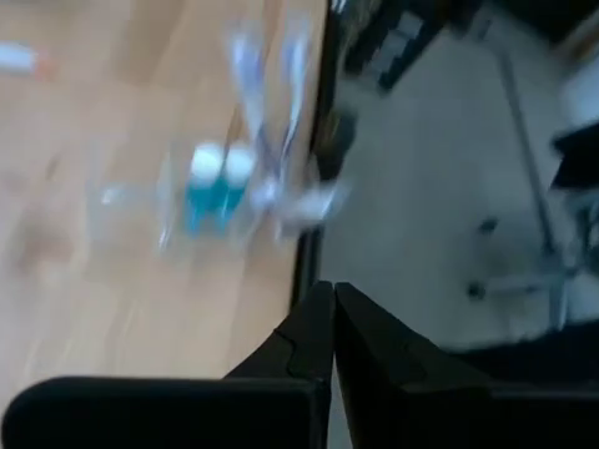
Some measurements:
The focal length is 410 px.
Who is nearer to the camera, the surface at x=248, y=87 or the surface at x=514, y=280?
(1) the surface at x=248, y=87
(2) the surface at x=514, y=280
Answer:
1
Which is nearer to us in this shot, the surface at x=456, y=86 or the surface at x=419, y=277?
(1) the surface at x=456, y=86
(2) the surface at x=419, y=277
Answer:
2
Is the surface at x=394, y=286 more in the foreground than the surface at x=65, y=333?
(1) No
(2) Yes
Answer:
1
